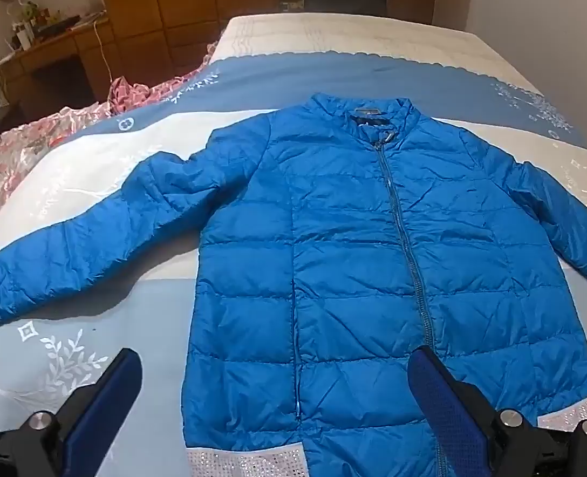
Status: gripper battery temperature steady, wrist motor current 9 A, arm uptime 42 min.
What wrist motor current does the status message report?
9 A
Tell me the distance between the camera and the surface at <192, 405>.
23.9 centimeters.
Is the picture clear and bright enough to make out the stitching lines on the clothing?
Yes, the lighting is even and the image is clear enough to see the quilted seams.
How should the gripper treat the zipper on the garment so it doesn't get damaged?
Grip the fabric, avoid pulling the zipper
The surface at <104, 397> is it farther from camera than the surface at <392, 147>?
No.
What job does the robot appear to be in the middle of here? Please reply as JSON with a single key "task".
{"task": "handling or folding a jacket laid out on a bed"}
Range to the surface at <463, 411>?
7.0 centimeters.
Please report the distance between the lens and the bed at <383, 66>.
70.0 centimeters.
